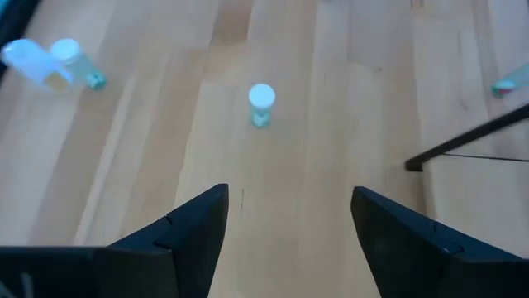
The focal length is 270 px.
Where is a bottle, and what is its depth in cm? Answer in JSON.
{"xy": [64, 49], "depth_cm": 27.7}
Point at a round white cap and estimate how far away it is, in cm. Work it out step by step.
Position in the image: (261, 94)
Edge pixels: (249, 96), (274, 96)
Span in pixels = 274 - 249 = 25 px
Real span ≈ 2.6 cm
Depth = focal length × real span / span in pixels = 270 × 2.6 / 25 = 28.1 cm
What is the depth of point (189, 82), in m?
0.343
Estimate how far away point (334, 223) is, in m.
0.299
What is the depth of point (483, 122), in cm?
34.5
